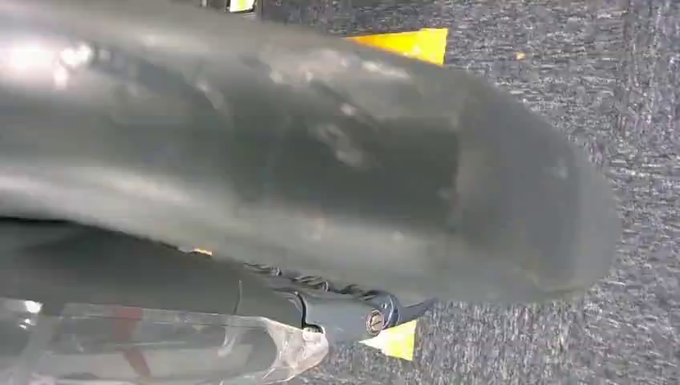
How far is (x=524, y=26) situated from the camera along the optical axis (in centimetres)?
68.6

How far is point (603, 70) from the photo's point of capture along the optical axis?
2.055 feet

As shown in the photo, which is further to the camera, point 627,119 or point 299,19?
point 299,19

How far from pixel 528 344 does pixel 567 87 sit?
0.505 metres

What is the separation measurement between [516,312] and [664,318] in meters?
0.225

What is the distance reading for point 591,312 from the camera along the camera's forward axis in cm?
63.3

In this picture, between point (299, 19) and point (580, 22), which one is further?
point (299, 19)

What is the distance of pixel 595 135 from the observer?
63.4cm

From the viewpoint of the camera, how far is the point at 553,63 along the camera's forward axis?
0.666 m

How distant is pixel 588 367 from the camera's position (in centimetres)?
63.5

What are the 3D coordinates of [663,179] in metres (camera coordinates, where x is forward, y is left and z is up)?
(0.588, -0.553, 0.027)

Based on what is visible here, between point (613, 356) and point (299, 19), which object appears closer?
point (613, 356)

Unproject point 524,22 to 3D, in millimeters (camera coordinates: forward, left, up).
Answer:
(686, -366, 344)

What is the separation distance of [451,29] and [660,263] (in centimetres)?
59.2

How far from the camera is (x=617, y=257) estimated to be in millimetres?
617

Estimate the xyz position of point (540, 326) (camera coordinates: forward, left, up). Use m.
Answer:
(0.671, -0.391, -0.258)

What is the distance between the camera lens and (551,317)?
0.662 meters

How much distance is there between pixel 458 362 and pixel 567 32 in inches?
27.52

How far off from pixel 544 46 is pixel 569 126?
165mm

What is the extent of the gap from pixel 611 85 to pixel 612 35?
0.088 m

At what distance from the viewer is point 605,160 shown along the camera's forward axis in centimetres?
62.7
